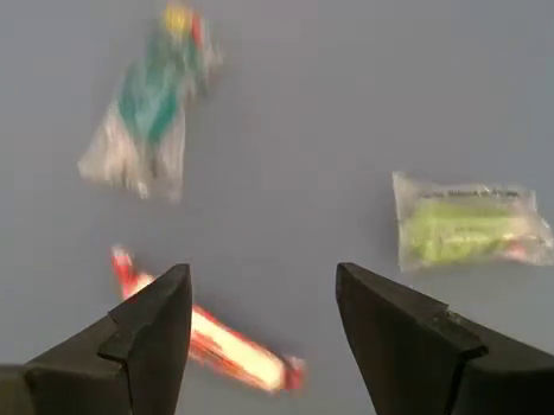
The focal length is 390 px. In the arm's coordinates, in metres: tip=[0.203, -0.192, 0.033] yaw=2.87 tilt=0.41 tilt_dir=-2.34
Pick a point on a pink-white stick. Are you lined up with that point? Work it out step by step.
Pink-white stick: at (207, 344)
Going straight down, the gripper lands at: (233, 268)
Error right in the picture: about -0.010 m
Error up in the picture: about -0.026 m
Picture right, in the arm's axes = (cos(yaw), sin(yaw)) = (cos(2.87), sin(2.87)) = (-0.963, 0.268)
Picture up, in the arm's axes = (-sin(yaw), cos(yaw)) = (-0.268, -0.963)
Move = error right * picture right + error up * picture up = -0.010 * (-0.963, 0.268) + (-0.026) * (-0.268, -0.963) = (0.017, 0.022) m
New position = tip + move = (0.203, -0.192) + (0.017, 0.022) = (0.220, -0.170) m
Distance to move = sqrt(0.017^2 + 0.022^2) = 0.028 m
Lined up (within 0.02 m)? 0.028 >= 0.02, so no
